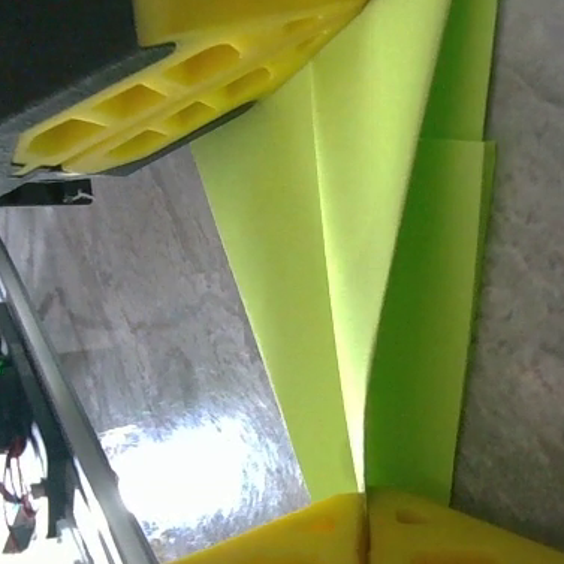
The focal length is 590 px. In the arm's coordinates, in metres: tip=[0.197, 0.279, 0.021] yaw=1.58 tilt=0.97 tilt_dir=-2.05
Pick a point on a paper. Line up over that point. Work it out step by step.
Paper: at (310, 177)
Going straight down, the gripper lands at: (404, 506)
Offset right in the image ≈ -0.020 m
Offset up in the image ≈ 0.057 m
Image right, in the arm's axes = (cos(yaw), sin(yaw)) = (cos(1.58), sin(1.58)) = (-0.009, 1.000)
Image up, in the arm's axes = (-sin(yaw), cos(yaw)) = (-1.000, -0.009)
Move = offset right * image right + offset up * image up = -0.020 * (-0.009, 1.000) + 0.057 * (-1.000, -0.009) = (-0.057, -0.021) m
Goal = tip + move = (0.197, 0.279) + (-0.057, -0.021) = (0.140, 0.258) m
Distance to move = sqrt((-0.057)^2 + (-0.021)^2) = 0.061 m
Lined up already (within 0.02 m)? 0.061 >= 0.02, so no
